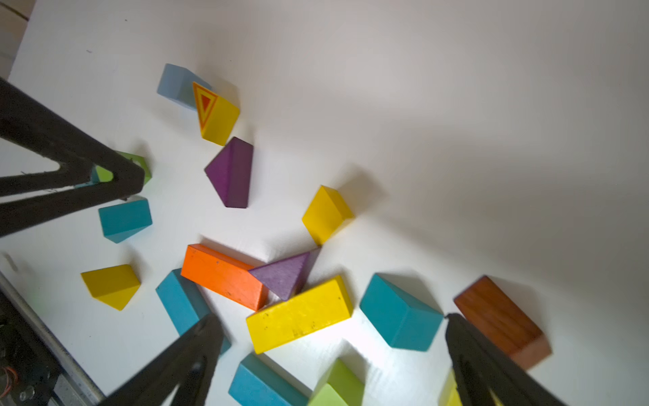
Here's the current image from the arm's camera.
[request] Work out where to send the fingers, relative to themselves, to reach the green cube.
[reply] right 7 mm; down 98 mm; forward 29 mm
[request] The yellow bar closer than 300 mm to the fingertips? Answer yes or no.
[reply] yes
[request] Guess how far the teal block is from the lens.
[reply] 155 mm
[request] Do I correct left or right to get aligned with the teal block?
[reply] right
